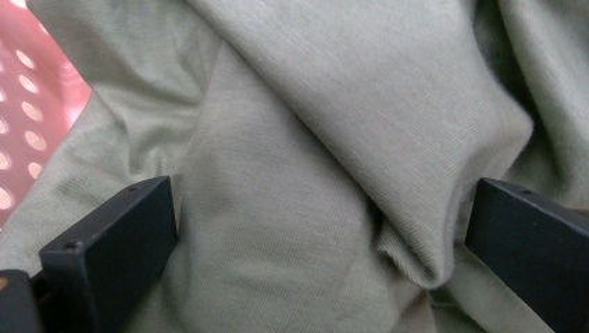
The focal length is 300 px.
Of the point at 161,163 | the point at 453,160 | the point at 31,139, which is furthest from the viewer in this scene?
the point at 31,139

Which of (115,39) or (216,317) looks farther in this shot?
(115,39)

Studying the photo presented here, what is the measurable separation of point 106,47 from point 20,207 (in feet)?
0.192

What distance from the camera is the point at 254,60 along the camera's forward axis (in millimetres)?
76

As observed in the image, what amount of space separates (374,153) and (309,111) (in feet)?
0.058

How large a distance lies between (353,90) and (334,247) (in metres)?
0.035

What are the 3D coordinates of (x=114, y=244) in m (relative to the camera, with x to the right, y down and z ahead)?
(-0.038, 0.016, 0.063)

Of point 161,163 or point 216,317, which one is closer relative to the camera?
point 216,317

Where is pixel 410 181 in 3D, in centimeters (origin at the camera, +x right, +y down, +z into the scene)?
(2.4, 0.3, 6.3)

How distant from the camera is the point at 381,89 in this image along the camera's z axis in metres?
0.069

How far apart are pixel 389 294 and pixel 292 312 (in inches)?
0.87

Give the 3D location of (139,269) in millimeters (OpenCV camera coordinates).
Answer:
(-36, 24, 70)

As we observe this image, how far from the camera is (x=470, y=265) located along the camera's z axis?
0.285 ft

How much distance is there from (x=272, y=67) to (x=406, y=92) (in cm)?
3.2

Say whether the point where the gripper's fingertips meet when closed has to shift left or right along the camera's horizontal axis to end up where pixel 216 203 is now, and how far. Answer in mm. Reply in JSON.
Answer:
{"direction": "left", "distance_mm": 28}

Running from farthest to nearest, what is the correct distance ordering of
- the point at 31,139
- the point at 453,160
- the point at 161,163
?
the point at 31,139
the point at 161,163
the point at 453,160

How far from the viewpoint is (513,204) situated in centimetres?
7.3

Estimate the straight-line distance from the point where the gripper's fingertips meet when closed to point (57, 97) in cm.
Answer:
13.8

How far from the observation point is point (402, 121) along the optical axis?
0.066 metres

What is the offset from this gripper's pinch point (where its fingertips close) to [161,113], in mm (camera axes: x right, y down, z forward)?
(-60, -28, 0)

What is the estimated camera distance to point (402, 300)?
70mm

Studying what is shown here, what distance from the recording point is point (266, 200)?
6.8 cm

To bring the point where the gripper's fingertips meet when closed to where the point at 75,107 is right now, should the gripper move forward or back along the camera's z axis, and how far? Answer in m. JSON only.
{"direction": "forward", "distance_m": 0.037}

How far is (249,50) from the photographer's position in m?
0.076

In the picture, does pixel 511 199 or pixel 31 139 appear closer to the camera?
pixel 511 199

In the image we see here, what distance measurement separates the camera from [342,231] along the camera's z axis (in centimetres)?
6.5

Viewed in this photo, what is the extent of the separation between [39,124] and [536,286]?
0.182 metres
